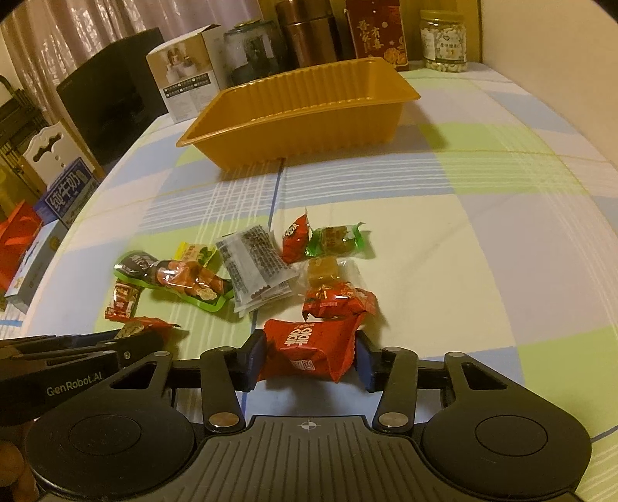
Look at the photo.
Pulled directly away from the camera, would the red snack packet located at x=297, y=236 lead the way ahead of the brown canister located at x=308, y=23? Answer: no
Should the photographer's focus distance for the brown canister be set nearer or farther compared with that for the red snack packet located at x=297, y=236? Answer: farther
